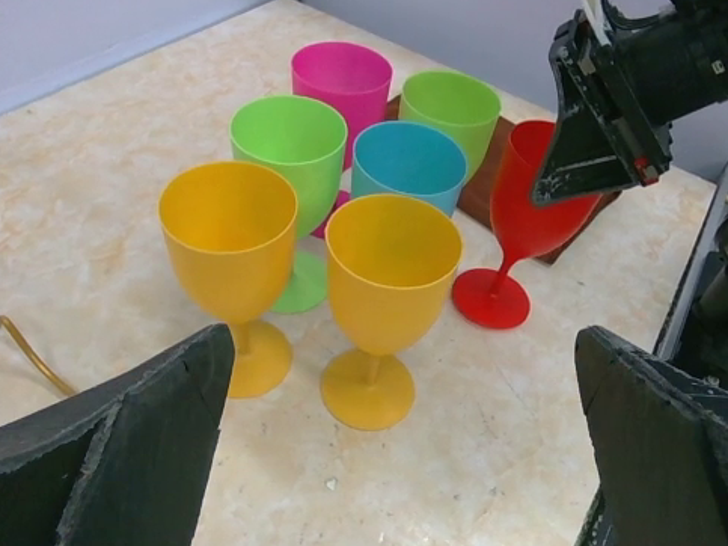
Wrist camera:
delta depth the spot at pixel [220, 139] vs the spot at pixel [9, 373], in meters? Reply in plain English.

Close to 0.217 metres.

Which of these is closer to the viewer: the spot at pixel [632, 524] or the spot at pixel [370, 343]? Reply in plain English.

Looks like the spot at pixel [632, 524].

How far away does the spot at pixel [205, 175] sit from the point where this was shot, in meters? Reply in plain English.

It's roughly 0.384 metres from the lens.

